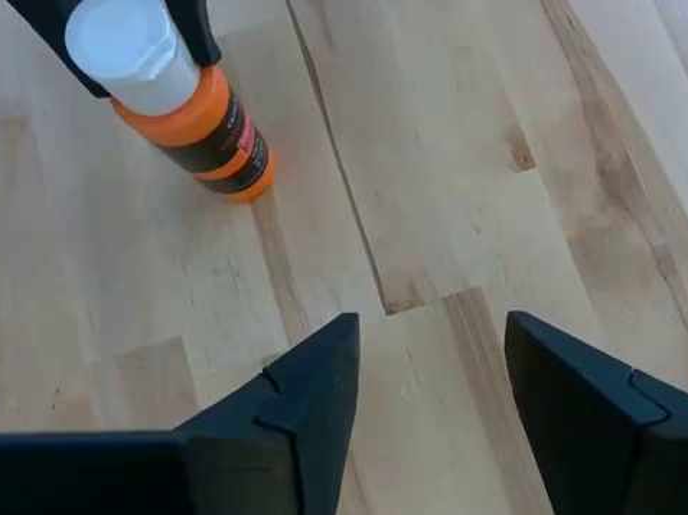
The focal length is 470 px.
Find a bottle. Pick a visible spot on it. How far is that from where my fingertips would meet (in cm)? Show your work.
Where the fingertips would meet: at (443, 337), depth ~ 10.9 cm
Bottle: at (175, 100), depth ~ 13.7 cm
Forward = object depth - fingertip depth = 13.7 - 10.9 = 2.8 cm
Right of the fingertips ~ -7.6 cm
Down from the fingertips ~ -6.4 cm
Total distance = sqrt(forward**2 + right**2 + down**2) = sqrt(2.8**2 + (-7.6)**2 + (-6.4)**2) = 10.3 cm
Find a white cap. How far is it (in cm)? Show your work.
Location: (123, 41)
Edges: (91, 76), (177, 28)
Size in the image = sqrt((177 - 91)**2 + (76 - 28)**2) = 98 px
Physical size ~ 2.5 cm
Distance = focal length * physical size / size in the image = 470 * 2.5 / 98 = 12.0 cm
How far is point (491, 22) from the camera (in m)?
0.23
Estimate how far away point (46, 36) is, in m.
0.13
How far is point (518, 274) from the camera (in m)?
0.21
